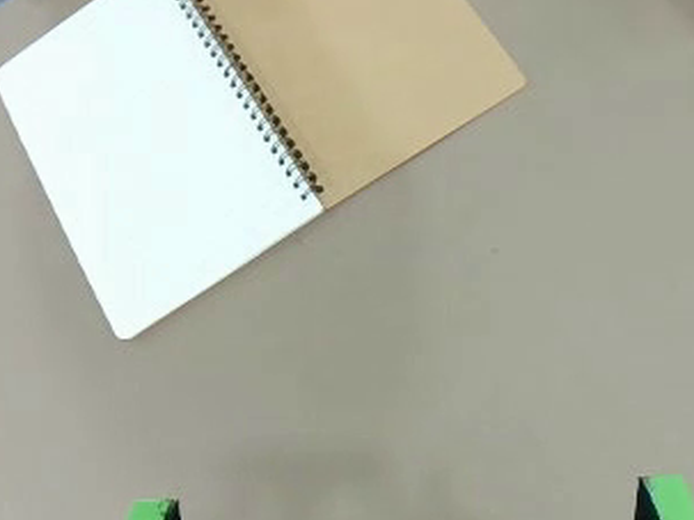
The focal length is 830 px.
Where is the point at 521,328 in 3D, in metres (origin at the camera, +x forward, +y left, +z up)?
(0.438, -0.093, -0.037)

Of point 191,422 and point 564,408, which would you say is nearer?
point 564,408

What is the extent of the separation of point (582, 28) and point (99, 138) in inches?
11.80

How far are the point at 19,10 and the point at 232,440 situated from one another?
328 mm

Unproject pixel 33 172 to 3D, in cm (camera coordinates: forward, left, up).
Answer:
(50.3, 20.0, 5.5)

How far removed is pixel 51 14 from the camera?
0.522 meters

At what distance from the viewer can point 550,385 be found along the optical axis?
1.411 feet

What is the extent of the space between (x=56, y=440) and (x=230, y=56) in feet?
0.837

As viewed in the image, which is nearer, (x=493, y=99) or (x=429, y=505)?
(x=429, y=505)

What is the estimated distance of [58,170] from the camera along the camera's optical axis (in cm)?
49.6

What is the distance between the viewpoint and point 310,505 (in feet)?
1.442

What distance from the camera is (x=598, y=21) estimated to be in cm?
46.0

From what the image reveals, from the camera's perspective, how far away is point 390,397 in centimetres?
44.3

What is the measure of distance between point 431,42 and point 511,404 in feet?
0.695

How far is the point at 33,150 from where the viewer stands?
50.1cm

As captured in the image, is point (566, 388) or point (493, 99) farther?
point (493, 99)

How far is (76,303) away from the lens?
48.3 centimetres

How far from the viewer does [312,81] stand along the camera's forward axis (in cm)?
48.1

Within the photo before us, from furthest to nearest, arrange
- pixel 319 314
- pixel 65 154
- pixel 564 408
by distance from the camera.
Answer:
pixel 65 154 > pixel 319 314 > pixel 564 408

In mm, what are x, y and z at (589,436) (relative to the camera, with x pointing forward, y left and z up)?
(422, -129, -94)

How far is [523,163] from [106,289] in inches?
9.91

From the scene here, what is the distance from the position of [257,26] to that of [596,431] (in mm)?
309

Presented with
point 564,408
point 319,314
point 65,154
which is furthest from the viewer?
point 65,154
